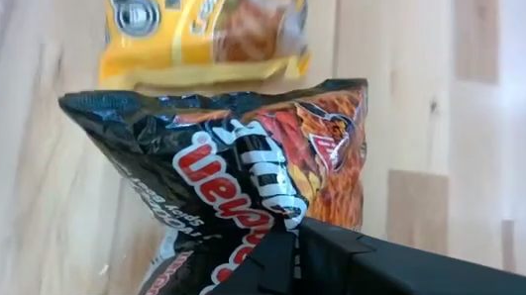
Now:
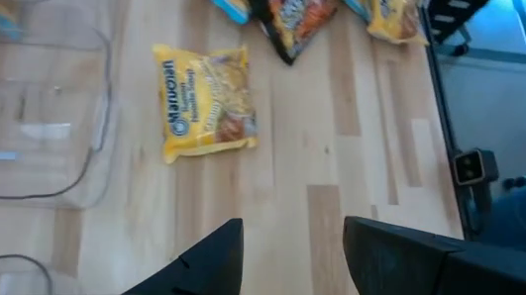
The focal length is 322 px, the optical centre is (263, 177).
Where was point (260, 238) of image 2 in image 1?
hidden
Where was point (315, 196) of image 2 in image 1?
[402, 192]
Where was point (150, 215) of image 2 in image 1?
[63, 204]
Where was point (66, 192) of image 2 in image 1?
out of view
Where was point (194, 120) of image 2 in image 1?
[171, 5]
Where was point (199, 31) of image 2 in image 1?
out of view
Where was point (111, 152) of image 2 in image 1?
out of view
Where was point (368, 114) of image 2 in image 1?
[515, 44]
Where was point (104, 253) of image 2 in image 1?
out of view
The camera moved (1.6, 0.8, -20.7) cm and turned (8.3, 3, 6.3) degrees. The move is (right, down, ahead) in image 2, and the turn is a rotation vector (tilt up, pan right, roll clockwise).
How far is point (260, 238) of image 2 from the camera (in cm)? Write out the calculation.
In image 1: hidden, so can't triangulate
Estimated depth ~ 38.9 cm
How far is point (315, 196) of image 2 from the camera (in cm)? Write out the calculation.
In image 1: (402, 192)
Lens distortion: small
With the camera's turn undone = (402, 192) rotated by (-8.3, -3, -6.3) degrees = (388, 224)
Parallax in x = 388 - 315 = 73 px
Pixels from centre = 388 - 263 = 125 px
Depth = (focal length * move right - pixels from centre * move ahead) / parallax = (322 * 1.6 - 125 * (-20.7)) / 73 = (515.2 - (-2587.5)) / 73 = 3102.7 / 73 = 42.5 cm
